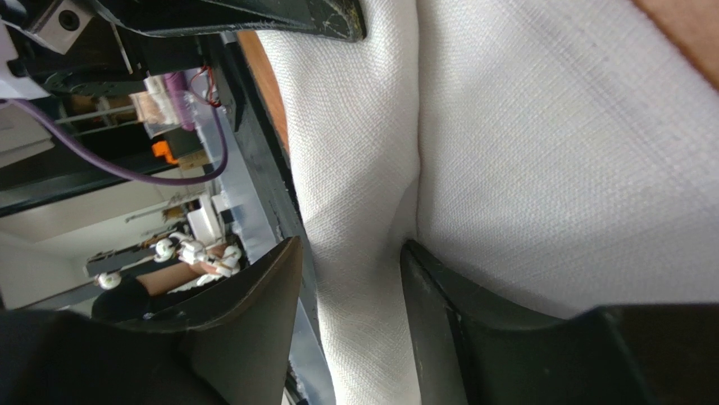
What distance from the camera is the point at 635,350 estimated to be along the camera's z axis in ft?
0.10

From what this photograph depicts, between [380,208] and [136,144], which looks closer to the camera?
[380,208]

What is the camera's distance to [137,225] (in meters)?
4.31

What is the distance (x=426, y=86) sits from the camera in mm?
112

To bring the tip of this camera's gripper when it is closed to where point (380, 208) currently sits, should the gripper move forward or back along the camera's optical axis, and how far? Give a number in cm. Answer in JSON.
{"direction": "back", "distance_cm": 2.6}

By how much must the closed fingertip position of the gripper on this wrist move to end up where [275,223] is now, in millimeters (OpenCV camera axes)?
(-83, 6, 233)

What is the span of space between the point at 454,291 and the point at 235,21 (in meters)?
0.10

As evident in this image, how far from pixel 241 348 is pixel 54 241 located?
199.90 inches

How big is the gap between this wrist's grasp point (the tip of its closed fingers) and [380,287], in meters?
0.02

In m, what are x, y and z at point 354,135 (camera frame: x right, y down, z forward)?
(0.000, -0.021, 0.114)

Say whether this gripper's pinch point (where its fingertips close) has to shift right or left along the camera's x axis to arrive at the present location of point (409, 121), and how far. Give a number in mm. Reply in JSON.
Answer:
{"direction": "right", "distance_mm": 18}

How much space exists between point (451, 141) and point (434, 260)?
3.7 cm

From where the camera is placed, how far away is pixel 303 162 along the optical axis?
12.3 cm

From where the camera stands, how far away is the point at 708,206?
0.197ft

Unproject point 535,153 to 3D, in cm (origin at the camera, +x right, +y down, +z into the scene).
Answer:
(4.3, -1.1, 8.6)

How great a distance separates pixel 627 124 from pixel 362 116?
0.221 feet

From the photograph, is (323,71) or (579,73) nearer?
(579,73)

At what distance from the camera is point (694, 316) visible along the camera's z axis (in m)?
0.03

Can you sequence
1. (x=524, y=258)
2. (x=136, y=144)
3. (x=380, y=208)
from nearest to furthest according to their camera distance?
1. (x=524, y=258)
2. (x=380, y=208)
3. (x=136, y=144)

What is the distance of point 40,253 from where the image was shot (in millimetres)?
3886

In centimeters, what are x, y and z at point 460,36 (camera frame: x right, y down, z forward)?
(2.7, -4.3, 9.3)

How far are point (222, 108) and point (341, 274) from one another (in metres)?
0.37

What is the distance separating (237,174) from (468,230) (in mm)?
446

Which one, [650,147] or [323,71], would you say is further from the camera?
[323,71]

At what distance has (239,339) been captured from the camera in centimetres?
7.0

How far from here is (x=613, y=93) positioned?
0.07 m

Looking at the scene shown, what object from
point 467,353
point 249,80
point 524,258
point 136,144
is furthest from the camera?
point 136,144
